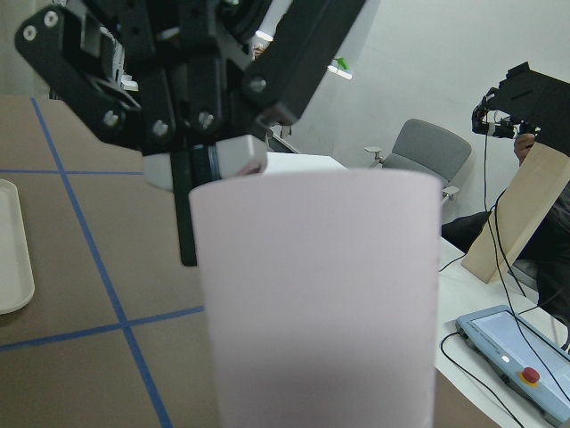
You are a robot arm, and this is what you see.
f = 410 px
Q1. ok so the spot at (396, 144) and the spot at (14, 247), which one is further away from the camera in this shot
A1. the spot at (396, 144)

Q2. ok so the spot at (325, 196) and the spot at (4, 135), which one is further away from the camera in this shot
A2. the spot at (4, 135)

Q3. ok so the spot at (529, 356) and the spot at (229, 250), which one is further away from the camera in this shot
A3. the spot at (529, 356)

Q4. Give an estimate of the distance between the spot at (229, 250) and the spot at (396, 144). I need it in mm.
A4. 2703mm

Q5. More than 70mm between the camera and the spot at (403, 365)?
A5. yes

Q6. Q: distance between the spot at (325, 196) and the spot at (14, 247)? I need it in mm.
A6. 599mm

